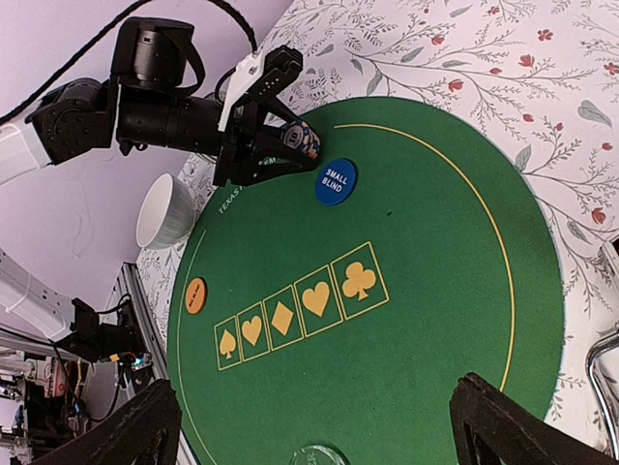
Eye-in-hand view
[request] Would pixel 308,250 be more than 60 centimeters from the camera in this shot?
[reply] No
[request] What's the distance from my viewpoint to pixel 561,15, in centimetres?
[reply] 20.5 centimeters
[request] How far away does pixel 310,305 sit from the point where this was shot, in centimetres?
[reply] 29.8 centimeters
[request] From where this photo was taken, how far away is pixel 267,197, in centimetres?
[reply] 38.7 centimeters
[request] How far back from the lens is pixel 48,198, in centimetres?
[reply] 51.0 centimeters
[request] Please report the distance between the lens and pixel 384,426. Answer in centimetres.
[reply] 21.6 centimeters
